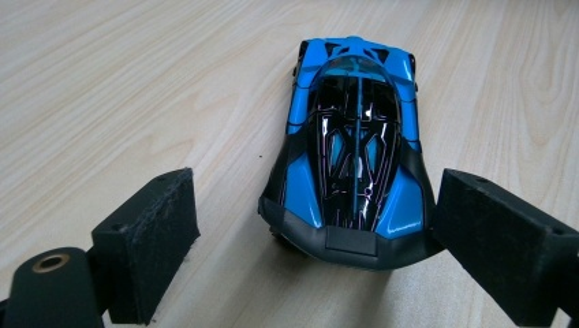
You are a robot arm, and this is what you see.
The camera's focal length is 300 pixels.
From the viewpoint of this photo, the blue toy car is 11.0 centimetres away.
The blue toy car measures 5.9 centimetres across.
